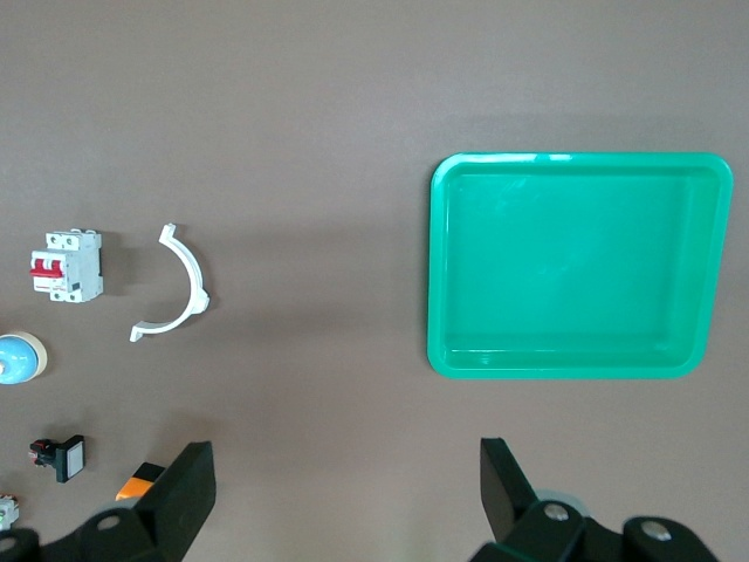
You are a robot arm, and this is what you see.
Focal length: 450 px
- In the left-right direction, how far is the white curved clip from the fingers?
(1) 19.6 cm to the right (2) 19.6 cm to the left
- 2
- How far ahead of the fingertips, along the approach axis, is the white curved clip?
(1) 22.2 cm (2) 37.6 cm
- 2
